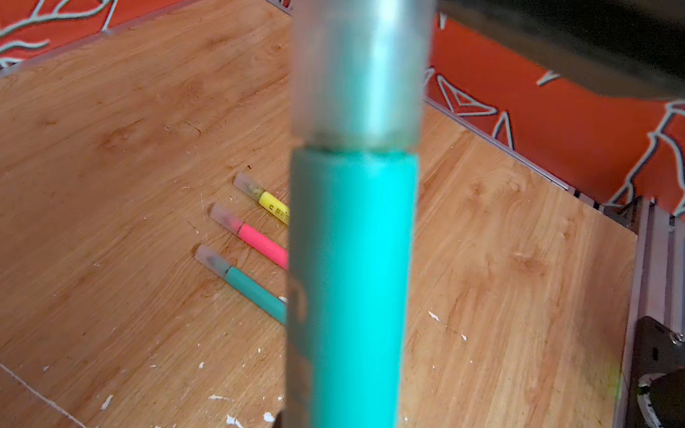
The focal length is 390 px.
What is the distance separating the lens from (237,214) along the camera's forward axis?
0.403 meters

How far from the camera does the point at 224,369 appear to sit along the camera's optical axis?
1.043 ft

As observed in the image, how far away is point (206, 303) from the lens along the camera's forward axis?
1.129ft

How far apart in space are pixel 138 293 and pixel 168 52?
13.18 inches

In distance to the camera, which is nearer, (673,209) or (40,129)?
(40,129)

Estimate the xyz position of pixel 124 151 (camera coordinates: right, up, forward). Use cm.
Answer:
(-23.6, 6.4, 41.1)

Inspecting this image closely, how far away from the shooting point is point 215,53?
0.543 metres

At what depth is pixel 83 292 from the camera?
321 mm

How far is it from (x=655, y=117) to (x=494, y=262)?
0.305m

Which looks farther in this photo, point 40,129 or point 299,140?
point 40,129

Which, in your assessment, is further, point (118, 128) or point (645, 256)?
point (645, 256)

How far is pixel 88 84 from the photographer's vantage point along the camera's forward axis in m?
0.450

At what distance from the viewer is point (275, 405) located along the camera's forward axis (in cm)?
31.4

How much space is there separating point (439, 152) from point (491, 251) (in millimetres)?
147

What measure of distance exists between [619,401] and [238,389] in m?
0.360

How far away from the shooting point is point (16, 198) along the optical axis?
1.147 feet

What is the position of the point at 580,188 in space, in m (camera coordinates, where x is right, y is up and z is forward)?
(0.374, 0.038, 0.643)
